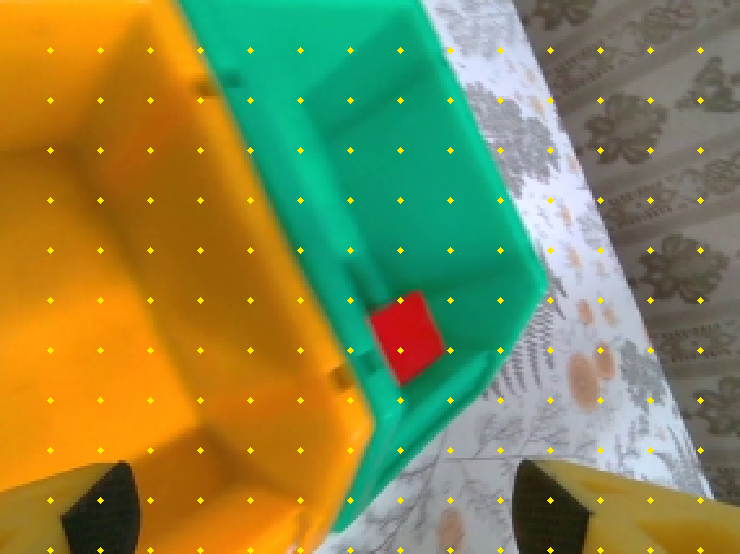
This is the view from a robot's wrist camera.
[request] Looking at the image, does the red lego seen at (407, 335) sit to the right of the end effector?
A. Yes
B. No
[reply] A
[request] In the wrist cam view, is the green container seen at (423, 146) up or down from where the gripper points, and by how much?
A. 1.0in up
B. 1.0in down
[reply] A
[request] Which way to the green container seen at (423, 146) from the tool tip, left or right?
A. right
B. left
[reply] A
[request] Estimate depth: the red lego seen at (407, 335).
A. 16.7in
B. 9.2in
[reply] B
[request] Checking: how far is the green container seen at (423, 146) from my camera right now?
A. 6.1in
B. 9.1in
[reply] B
